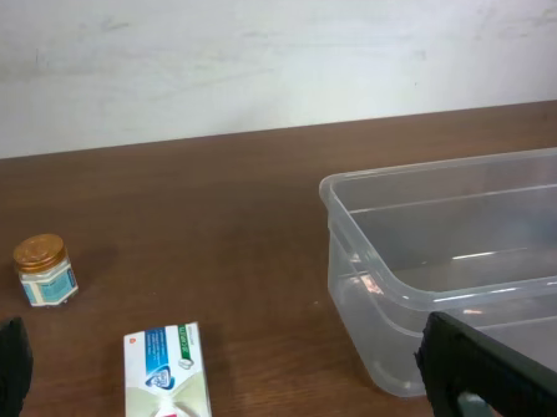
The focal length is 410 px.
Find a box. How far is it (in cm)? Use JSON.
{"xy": [166, 372], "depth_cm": 24.5}
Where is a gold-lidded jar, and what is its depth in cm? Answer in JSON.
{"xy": [44, 268], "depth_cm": 31.0}
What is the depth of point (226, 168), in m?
0.529
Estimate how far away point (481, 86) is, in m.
0.654
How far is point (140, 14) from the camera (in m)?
0.518
